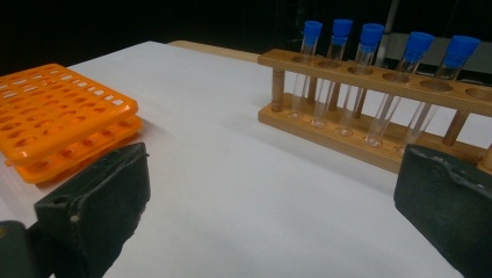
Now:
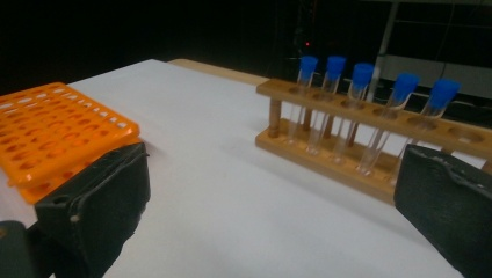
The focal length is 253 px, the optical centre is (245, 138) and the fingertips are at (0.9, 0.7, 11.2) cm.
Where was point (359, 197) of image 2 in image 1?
[367, 168]
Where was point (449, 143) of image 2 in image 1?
[465, 104]
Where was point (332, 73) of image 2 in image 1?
[338, 37]
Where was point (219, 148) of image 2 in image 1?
[221, 125]
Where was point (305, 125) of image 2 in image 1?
[310, 96]
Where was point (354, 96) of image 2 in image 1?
[362, 61]
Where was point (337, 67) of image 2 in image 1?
[343, 30]
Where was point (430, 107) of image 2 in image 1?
[445, 67]
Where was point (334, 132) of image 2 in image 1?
[341, 101]
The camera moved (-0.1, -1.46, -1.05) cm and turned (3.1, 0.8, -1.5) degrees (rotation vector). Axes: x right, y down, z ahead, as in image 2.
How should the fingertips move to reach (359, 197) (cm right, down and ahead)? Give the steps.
Match in image 1: (367, 168)
Lens distortion: small
Without the rotation = (367, 168) rotated by (-3.1, -0.8, 1.5) degrees = (363, 185)
Disparity in y = 185 - 197 = -12 px
Pixels from centre = 185 - 138 = 47 px
Depth = (focal length * move down - pixels from centre * move ahead) / disparity = (253 * (-1.46) - 47 * (-1.05)) / (-12) = (-369.38 - (-49.35)) / (-12) = -320.03 / (-12) = 26.7 cm
Right of the camera = (x - centre x) * depth / focal length = (359 - 245) * 26.7 / 253 = 12.0 cm
Down from the camera = (y - centre y) * depth / focal length = (197 - 138) * 26.7 / 253 = 6.2 cm
From the fingertips = (right, down, depth) - fingertips = (12.0, 6.2, 26.7) - (0.9, 0.7, 11.2) = (11.1, 5.5, 15.5) cm
Would closing now pinch that exact spot? no
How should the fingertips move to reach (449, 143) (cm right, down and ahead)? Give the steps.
Match in image 1: (465, 104)
Lens distortion: small
Without the rotation = (465, 104) rotated by (-3.1, -0.8, 1.5) degrees = (458, 124)
Disparity in y = 124 - 143 = -19 px
Pixels from centre = 124 - 138 = -14 px
Depth = (focal length * move down - pixels from centre * move ahead) / disparity = (253 * (-1.46) - (-14) * (-1.05)) / (-19) = (-369.38 - 14.7) / (-19) = -384.08 / (-19) = 20.2 cm
Right of the camera ≈ 16.5 cm
Down from the camera ≈ 0.4 cm
From the fingertips = (right, down, depth) - fingertips = (16.5, 0.4, 20.2) - (0.9, 0.7, 11.2) = (15.6, -0.3, 9.0) cm
Would closing now pinch that exact spot? no
